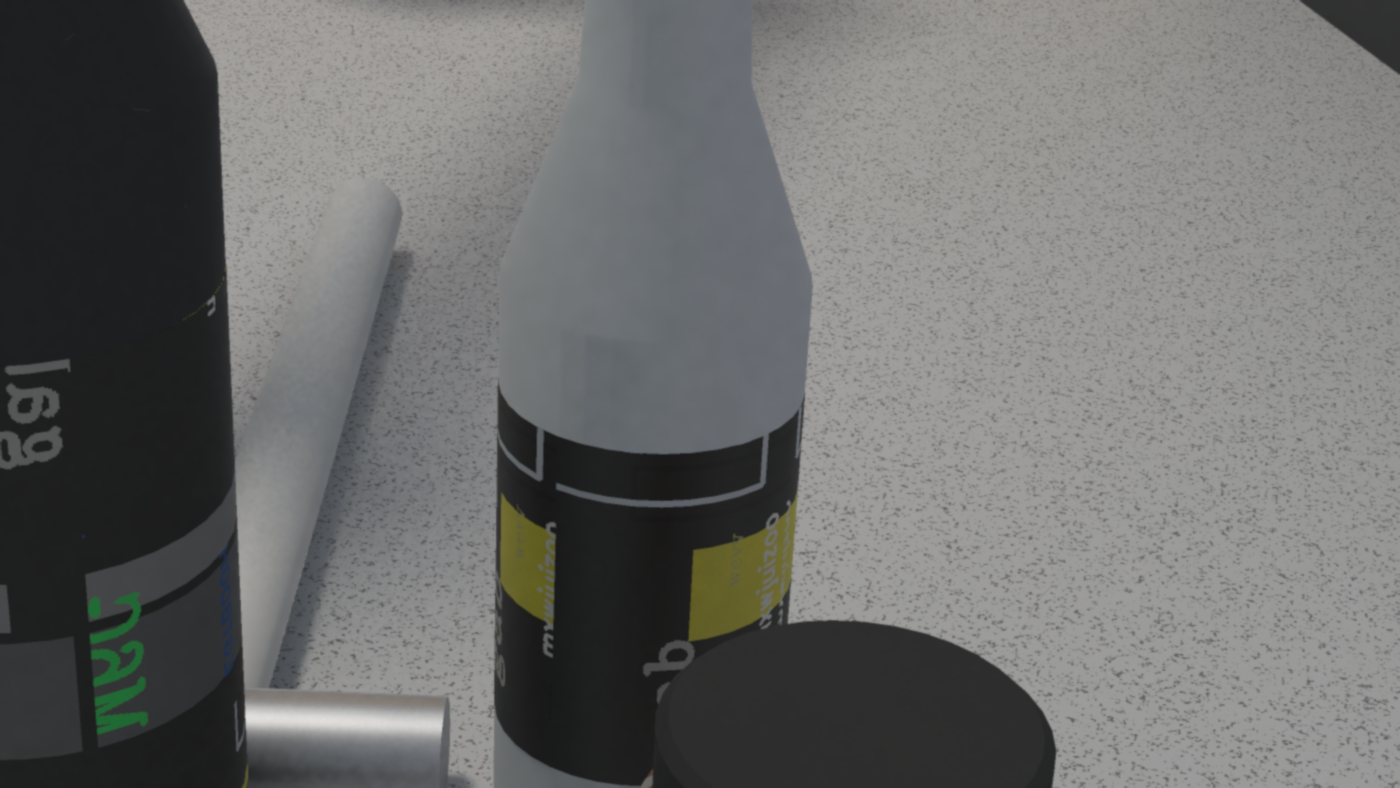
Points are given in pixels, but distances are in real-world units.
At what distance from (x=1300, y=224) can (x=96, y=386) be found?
1.861ft

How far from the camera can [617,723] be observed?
19.01 inches

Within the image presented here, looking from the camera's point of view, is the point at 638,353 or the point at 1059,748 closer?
the point at 638,353

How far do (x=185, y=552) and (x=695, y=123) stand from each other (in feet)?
0.39

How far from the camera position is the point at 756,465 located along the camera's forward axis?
0.47m

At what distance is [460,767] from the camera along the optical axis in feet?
1.84

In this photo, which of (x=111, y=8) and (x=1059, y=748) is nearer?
(x=111, y=8)

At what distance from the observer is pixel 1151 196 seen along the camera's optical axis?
0.89 metres

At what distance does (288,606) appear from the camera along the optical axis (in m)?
0.59

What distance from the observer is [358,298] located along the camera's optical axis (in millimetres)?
730

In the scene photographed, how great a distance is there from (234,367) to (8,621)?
32.0 cm

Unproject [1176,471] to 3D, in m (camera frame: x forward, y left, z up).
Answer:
(0.704, -0.136, -0.022)

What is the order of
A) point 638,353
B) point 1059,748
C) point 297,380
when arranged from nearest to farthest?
point 638,353 < point 1059,748 < point 297,380

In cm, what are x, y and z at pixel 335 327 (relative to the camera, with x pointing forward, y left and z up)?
(70.6, 10.5, 1.9)

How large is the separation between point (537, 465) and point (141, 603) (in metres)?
0.08

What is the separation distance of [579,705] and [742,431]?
0.220 ft

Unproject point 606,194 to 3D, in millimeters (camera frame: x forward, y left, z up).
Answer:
(444, 17, 36)

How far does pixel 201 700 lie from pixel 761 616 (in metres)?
0.11

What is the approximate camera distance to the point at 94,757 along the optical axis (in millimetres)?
436

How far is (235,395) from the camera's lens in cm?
71.8

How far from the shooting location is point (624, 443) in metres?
0.46

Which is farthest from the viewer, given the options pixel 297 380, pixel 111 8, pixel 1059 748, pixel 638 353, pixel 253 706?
pixel 297 380

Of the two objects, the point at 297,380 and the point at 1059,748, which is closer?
the point at 1059,748
